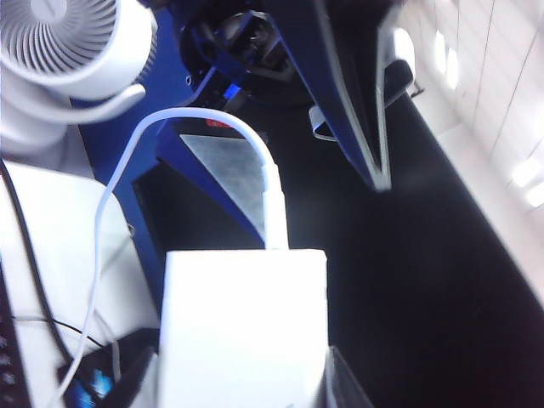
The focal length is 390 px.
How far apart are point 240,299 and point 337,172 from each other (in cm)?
32.6

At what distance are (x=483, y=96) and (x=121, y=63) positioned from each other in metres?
4.78

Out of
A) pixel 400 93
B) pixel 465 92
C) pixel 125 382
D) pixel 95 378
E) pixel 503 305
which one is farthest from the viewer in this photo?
pixel 465 92

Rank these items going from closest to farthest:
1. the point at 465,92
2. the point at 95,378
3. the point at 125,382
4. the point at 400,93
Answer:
the point at 125,382, the point at 400,93, the point at 95,378, the point at 465,92

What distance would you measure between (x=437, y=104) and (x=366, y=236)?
225.12 inches

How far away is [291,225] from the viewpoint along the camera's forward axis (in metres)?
0.43

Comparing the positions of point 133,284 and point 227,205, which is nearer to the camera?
point 227,205

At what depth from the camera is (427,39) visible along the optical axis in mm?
5068

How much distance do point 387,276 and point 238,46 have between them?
27.7cm

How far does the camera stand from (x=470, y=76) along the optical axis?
4.43 metres

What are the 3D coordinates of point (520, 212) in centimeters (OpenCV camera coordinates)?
(302.5, 11.6, 482.3)

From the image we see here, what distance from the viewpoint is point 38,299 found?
48.5 centimetres

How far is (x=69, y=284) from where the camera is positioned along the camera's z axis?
535 mm

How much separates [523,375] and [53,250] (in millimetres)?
565

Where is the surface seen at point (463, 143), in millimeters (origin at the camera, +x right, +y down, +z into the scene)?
(2516, -802, 5236)

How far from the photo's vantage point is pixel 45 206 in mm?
565

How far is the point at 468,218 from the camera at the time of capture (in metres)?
0.35

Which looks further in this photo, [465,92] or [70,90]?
[465,92]

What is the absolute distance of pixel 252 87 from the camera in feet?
0.61

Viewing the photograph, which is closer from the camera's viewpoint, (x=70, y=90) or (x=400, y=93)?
(x=400, y=93)

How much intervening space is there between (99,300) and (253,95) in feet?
1.60

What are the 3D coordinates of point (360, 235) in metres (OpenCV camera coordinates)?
(0.085, 0.033, 0.392)

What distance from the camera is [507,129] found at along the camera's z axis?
4221 mm
